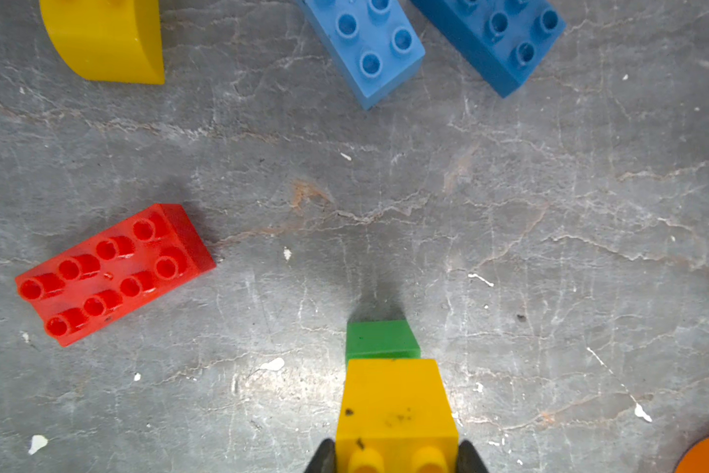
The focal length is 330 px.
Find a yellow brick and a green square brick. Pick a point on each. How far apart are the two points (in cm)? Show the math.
Yellow brick: at (398, 438), depth ≈ 8.3 cm
Green square brick: at (375, 339), depth ≈ 15.1 cm
Offset across the image ≈ 1.3 cm
Depth offset = 15.1 − 8.3 = 6.8 cm
Total distance = √(offset across the image² + depth offset²) = √(1.3² + 6.8²) = 6.9 cm
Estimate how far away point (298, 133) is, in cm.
15.5
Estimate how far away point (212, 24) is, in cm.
14.4
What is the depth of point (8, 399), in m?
0.156
